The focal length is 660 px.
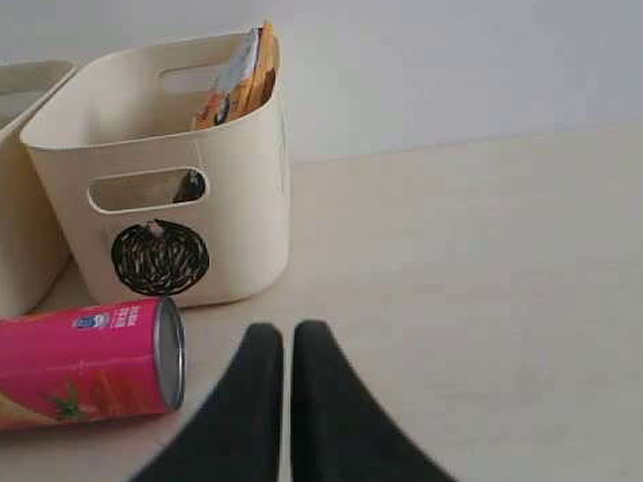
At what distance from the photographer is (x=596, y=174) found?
589 millimetres

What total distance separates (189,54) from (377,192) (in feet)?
0.732

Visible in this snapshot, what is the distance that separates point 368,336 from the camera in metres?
0.441

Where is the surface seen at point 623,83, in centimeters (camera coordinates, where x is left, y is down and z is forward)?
(-28.8, -15.2, 64.5)

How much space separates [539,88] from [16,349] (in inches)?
20.31

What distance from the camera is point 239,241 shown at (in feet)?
1.506

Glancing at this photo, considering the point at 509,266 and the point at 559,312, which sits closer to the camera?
the point at 559,312

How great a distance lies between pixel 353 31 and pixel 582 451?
414mm

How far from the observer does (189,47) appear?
0.620m

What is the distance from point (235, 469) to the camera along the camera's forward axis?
0.074 meters

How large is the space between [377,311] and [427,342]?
46 millimetres

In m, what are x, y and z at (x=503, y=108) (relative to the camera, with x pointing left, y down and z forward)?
(-0.179, -0.131, 0.659)

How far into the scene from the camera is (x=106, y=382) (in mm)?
355

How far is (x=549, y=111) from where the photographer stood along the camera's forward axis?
2.167ft

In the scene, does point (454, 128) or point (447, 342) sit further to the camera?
point (454, 128)

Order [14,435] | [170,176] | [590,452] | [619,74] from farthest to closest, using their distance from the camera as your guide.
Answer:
[619,74] → [170,176] → [14,435] → [590,452]

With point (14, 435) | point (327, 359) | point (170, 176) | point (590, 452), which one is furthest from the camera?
point (170, 176)

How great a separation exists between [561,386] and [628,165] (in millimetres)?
291

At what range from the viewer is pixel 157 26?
0.613 meters

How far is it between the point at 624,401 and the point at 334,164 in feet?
1.236

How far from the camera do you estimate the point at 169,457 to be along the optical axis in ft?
0.250

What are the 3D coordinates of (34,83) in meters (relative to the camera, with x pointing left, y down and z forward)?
(0.282, -0.155, 0.636)

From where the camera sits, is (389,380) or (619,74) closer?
(389,380)
